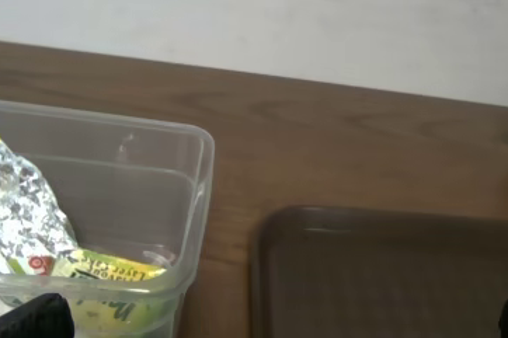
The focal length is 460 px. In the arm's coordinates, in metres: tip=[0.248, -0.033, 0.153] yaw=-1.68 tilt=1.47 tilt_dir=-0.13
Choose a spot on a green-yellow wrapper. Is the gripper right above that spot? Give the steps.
Green-yellow wrapper: pixel (23, 229)
Where the gripper would land: below the image
Offset right in the image ≈ -0.129 m
Offset up in the image ≈ 0.128 m
Image right, in the arm's axes = (cos(yaw), sin(yaw)) = (cos(-1.68), sin(-1.68)) = (-0.109, -0.994)
Image up, in the arm's axes = (-sin(yaw), cos(yaw)) = (0.994, -0.109)
Move = offset right · image right + offset up · image up = -0.129 · (-0.109, -0.994) + 0.128 · (0.994, -0.109) = (0.141, 0.114) m
Goal = tip + move = (0.248, -0.033) + (0.141, 0.114) = (0.389, 0.081) m
Length of the move = √(0.141² + 0.114²) = 0.181 m
Lined up (within 0.02 m)? 0.181 ≥ 0.02, so no
